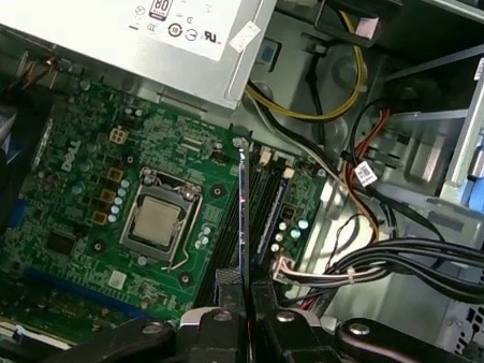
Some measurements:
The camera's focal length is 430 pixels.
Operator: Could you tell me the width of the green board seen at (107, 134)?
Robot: 15.5 cm.
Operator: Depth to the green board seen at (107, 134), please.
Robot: 34.4 cm.
